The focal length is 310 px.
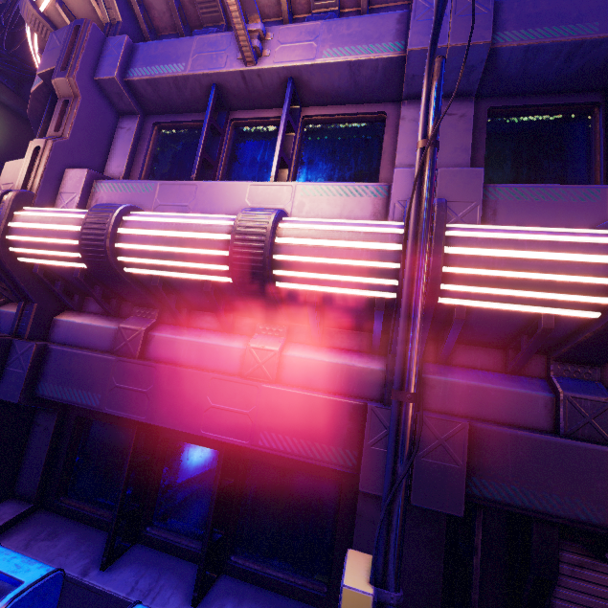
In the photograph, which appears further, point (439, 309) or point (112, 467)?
point (112, 467)

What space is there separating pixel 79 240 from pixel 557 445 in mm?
5062

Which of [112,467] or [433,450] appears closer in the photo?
[433,450]

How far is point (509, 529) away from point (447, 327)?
2.04 meters

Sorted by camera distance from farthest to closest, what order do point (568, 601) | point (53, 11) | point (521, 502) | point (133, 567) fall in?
point (53, 11), point (133, 567), point (568, 601), point (521, 502)

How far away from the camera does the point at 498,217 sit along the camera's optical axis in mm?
3059

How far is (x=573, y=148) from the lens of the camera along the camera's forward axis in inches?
146

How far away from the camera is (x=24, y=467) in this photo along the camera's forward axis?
13.7 feet

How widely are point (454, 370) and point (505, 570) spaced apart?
1897 millimetres

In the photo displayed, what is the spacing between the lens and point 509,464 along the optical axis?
8.66 ft

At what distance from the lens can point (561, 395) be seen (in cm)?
282

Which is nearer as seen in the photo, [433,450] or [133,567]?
[433,450]

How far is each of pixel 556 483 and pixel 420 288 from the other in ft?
6.88

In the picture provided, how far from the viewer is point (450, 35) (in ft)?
11.2

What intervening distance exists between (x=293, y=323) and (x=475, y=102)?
364cm

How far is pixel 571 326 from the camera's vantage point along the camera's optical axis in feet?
8.68

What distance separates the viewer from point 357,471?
289cm

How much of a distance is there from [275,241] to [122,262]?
6.14 feet

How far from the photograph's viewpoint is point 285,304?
3443 mm

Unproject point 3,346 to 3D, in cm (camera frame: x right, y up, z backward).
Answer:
(-380, -53, -387)

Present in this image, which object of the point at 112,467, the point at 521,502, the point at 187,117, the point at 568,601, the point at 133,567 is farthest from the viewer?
the point at 187,117

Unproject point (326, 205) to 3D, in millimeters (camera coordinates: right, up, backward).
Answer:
(250, 1129, -3502)

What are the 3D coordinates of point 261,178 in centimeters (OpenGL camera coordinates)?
(-64, 189, -460)
